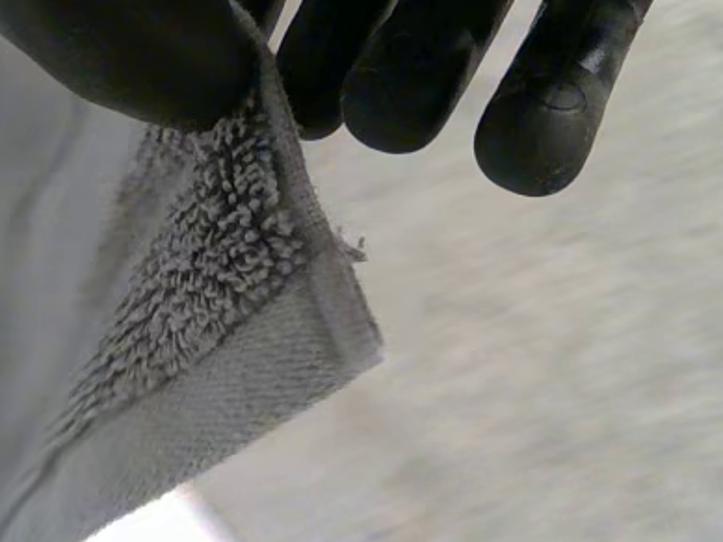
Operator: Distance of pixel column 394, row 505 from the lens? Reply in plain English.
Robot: Pixel column 394, row 505 sits about 59.6 cm away.
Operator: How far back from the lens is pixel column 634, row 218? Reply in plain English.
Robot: Depth: 57.0 cm.
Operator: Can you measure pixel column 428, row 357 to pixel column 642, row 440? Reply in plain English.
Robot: I get 16.6 cm.
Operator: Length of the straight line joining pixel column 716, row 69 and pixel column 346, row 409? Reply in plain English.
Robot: I'd say 38.6 cm.
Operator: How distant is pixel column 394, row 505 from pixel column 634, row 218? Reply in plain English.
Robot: Just about 28.8 cm.
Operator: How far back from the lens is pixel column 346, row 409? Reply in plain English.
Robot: The depth is 59.9 cm.
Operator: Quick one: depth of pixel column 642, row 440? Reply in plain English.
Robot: It's 57.3 cm away.
